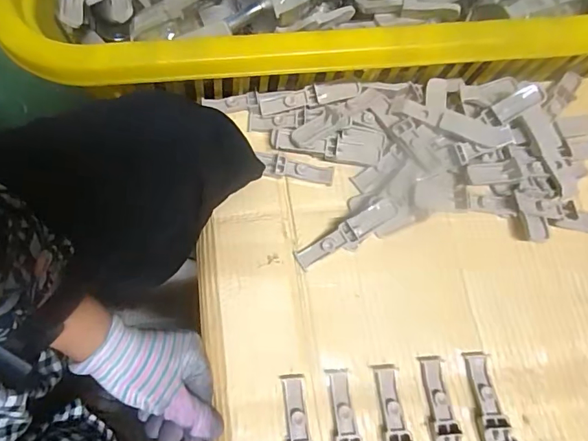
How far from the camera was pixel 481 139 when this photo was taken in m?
0.437

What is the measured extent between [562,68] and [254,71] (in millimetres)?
349

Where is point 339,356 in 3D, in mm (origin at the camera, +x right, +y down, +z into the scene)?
(36, 115, 398)

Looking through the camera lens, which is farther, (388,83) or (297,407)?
(388,83)

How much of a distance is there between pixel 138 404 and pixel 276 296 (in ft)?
0.468

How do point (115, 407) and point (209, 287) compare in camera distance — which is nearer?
point (209, 287)

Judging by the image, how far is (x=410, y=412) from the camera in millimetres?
395

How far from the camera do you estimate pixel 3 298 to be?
29.0 centimetres

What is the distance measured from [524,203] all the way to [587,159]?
10.4 cm

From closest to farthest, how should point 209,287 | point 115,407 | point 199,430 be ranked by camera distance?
point 199,430
point 209,287
point 115,407

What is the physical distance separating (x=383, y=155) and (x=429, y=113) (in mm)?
61

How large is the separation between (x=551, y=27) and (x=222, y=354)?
0.385m

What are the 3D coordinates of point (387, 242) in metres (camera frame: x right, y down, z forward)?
(0.085, 0.019, 0.430)

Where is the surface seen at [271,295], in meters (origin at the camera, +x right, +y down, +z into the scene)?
(-0.023, 0.067, 0.405)

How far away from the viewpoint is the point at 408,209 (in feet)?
1.413

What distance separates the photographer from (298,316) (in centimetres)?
40.4

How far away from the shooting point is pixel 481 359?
415mm

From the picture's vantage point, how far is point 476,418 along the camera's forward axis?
0.400m

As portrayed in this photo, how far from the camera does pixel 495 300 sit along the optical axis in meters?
0.434

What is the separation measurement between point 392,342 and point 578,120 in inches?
11.61

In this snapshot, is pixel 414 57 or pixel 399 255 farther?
pixel 399 255

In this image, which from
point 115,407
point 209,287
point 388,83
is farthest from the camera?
point 115,407

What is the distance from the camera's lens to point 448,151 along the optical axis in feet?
1.451
